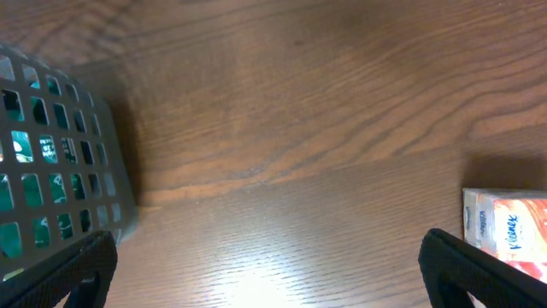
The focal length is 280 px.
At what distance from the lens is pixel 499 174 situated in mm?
283

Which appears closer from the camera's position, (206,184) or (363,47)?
(363,47)

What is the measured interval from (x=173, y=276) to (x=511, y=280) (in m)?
0.356

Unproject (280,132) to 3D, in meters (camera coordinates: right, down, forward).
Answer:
(0.011, -0.024, 0.327)

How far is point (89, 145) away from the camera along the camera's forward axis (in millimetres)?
297

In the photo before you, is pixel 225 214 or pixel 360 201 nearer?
pixel 360 201

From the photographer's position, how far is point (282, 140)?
326 mm

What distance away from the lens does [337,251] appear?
0.310 m

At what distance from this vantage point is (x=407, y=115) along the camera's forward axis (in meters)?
0.302

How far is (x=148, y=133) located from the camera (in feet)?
1.178

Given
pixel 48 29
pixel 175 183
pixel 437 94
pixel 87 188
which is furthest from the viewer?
pixel 48 29

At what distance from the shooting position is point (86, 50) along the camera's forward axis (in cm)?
38.2

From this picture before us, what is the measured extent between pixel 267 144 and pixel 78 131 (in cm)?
20.1

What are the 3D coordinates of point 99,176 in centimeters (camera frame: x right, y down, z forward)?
(-18.4, 2.6, 29.6)

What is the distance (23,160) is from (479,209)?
0.410m

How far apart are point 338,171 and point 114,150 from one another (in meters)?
0.276

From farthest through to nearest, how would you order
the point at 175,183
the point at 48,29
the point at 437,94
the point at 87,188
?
1. the point at 48,29
2. the point at 175,183
3. the point at 437,94
4. the point at 87,188

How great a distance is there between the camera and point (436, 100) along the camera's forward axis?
11.71 inches

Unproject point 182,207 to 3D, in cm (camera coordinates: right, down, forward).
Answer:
(-11.1, 6.8, 34.6)

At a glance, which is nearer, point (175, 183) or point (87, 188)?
point (87, 188)

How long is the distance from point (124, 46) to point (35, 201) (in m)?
0.235

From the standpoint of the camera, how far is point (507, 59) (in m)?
0.286

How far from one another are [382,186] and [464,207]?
0.082m
